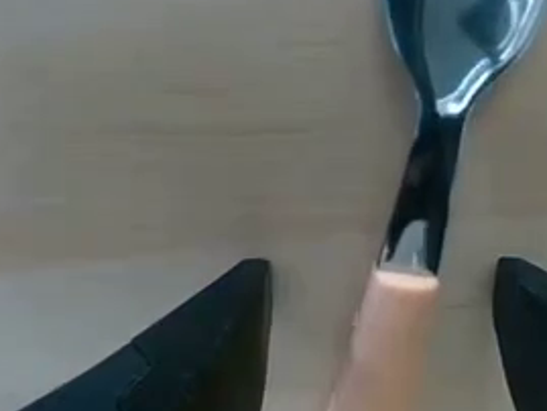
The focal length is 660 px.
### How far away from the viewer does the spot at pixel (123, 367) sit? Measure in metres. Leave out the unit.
0.070

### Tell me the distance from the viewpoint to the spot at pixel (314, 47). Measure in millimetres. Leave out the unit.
95

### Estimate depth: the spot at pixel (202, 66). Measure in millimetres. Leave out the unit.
98

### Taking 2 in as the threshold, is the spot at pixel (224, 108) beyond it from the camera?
yes

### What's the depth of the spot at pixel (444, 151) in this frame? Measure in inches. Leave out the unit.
3.9

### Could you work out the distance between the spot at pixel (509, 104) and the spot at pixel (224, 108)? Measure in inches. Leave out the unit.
1.7

